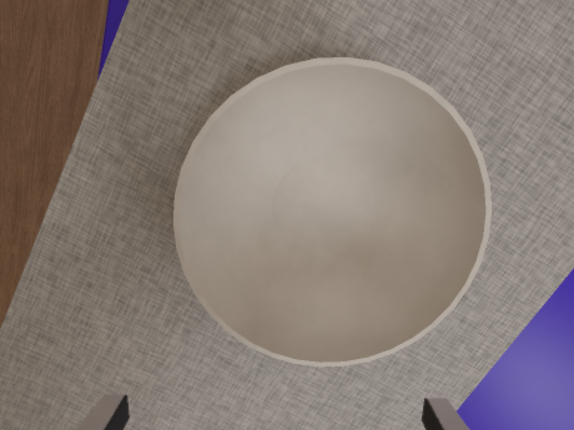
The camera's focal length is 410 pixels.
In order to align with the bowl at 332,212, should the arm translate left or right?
right

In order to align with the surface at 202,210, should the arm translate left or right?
left

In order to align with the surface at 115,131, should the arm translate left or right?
left

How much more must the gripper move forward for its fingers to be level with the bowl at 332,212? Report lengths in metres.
0.133 metres

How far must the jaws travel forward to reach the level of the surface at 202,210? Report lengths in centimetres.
10.3 centimetres

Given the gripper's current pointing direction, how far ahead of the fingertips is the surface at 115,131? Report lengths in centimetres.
13.7 centimetres

